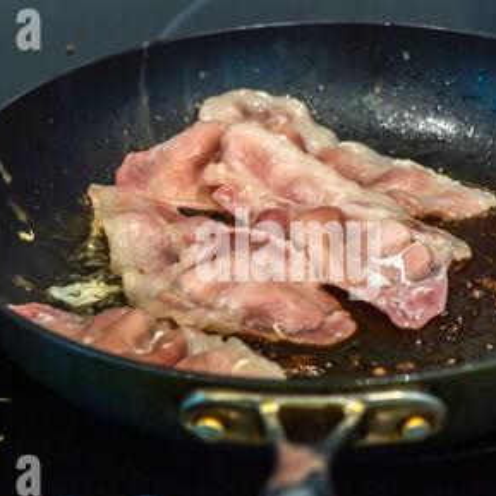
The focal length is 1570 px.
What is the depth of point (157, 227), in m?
0.554
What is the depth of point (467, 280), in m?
0.538
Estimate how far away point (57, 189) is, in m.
0.578
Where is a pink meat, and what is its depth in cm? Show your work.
Position in the image: (350, 155)
Edge pixels: (213, 96), (481, 213)
Size in the image = √((481 - 213)² + (213 - 96)²) = 292 px
Real size ≈ 11.0 cm
Depth = focal length × real size / size in the image = 1570 × 11.0 / 292 = 59.1 cm
